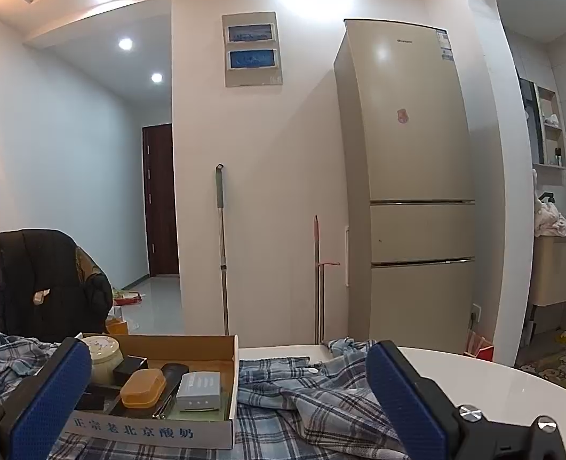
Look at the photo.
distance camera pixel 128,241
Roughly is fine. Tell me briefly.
The distance between the lens and pixel 128,241 is 3.8m.
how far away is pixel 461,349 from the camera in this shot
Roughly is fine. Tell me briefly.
Relative to the camera, pixel 461,349 sits at a depth of 1.4m.
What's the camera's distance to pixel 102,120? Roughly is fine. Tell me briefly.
Relative to the camera, pixel 102,120 sits at a depth of 3.1m.
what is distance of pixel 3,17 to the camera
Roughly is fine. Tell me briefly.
Pixel 3,17 lies at roughly 1.3m from the camera.
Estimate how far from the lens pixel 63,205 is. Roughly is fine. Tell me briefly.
Measured from the camera, pixel 63,205 is 2.4m away.
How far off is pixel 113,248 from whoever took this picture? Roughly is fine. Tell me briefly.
From where the picture was taken, pixel 113,248 is about 3.4m away.
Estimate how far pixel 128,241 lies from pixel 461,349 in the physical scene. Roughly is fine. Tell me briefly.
A string stretched from pixel 461,349 to pixel 128,241 would measure 3.8m.
